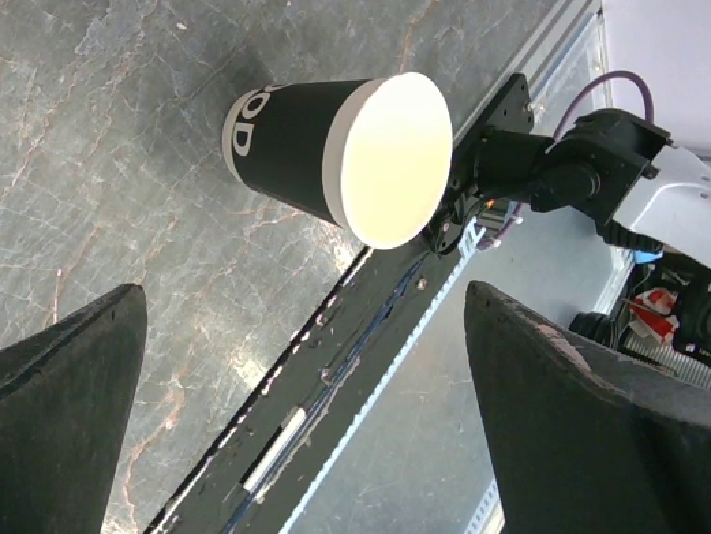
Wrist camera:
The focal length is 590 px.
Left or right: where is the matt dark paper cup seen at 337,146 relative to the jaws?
right
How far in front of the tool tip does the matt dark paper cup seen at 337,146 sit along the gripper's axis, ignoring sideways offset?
113 millimeters
